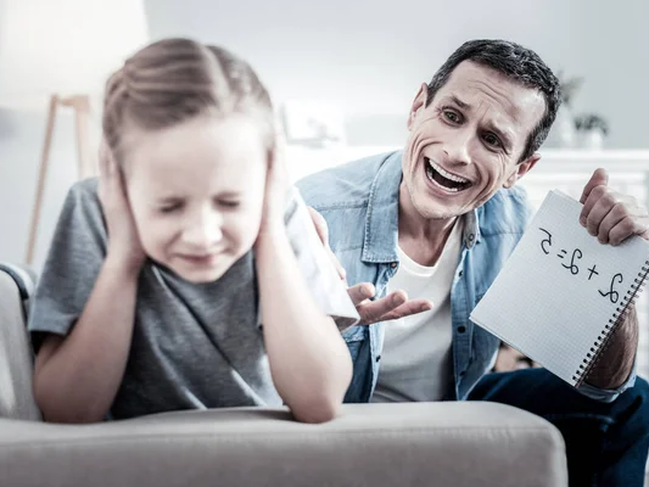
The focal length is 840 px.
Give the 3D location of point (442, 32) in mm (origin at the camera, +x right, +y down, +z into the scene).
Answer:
(277, -495, 1983)

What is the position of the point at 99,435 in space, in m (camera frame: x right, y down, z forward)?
(-0.16, 0.14, 0.61)

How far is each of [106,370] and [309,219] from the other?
0.20 m

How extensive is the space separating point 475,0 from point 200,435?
1424 millimetres

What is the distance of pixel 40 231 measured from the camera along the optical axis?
163 centimetres

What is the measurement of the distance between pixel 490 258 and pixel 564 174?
120 cm

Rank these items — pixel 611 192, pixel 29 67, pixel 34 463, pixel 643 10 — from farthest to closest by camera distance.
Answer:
pixel 643 10, pixel 29 67, pixel 611 192, pixel 34 463

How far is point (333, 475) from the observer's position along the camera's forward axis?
0.62 m

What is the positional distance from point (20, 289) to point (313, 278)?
0.32m

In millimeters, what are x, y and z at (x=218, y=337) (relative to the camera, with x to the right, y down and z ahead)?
(-85, 76, 676)

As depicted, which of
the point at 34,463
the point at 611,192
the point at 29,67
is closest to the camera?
the point at 34,463

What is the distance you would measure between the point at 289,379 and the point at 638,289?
0.38 metres

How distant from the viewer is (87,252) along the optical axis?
64 cm

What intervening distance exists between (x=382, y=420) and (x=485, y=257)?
407mm

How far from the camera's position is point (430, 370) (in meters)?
0.98

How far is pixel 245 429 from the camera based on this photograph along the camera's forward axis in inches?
24.3

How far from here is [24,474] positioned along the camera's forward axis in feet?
1.95

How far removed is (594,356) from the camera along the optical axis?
0.84 m

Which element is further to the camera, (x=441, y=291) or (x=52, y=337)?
(x=441, y=291)

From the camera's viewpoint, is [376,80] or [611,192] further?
[376,80]

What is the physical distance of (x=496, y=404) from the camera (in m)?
0.71

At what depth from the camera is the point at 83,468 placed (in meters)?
0.60
